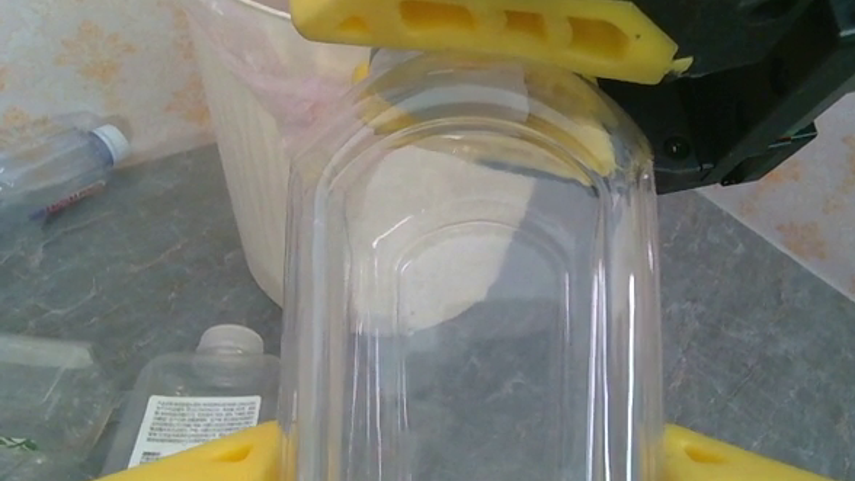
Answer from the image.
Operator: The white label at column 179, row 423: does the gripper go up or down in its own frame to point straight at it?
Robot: Down.
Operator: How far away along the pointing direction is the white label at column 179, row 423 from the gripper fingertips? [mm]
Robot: 163 mm.
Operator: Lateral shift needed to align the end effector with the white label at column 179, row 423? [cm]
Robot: 15.5 cm to the left.
